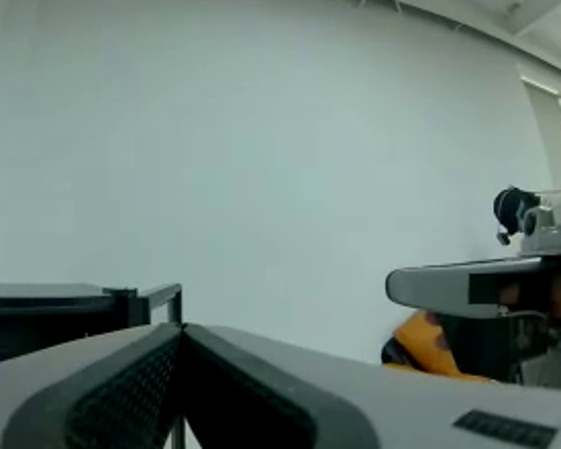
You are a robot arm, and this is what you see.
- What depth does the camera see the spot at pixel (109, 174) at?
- 115.0 cm, roughly.
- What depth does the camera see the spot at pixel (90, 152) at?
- 111.8 cm, roughly.
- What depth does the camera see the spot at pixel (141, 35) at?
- 123.0 cm, roughly.
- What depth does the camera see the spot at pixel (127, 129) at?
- 119.0 cm, roughly.
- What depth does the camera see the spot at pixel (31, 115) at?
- 99.6 cm, roughly.
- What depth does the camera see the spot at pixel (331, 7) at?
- 173.6 cm, roughly.
